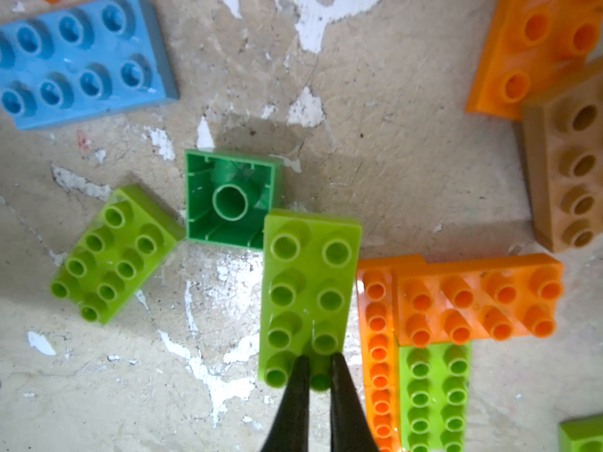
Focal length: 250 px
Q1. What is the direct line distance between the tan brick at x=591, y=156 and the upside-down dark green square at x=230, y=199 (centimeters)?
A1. 12.5

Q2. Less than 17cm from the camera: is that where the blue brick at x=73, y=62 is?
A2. Yes

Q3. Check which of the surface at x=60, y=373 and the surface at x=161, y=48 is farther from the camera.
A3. surface at x=60, y=373

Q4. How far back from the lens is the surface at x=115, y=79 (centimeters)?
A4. 9.7

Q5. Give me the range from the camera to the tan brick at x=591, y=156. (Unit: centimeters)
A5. 7.8

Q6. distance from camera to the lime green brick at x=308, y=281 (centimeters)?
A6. 8.6

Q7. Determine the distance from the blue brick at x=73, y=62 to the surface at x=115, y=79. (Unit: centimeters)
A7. 1.5

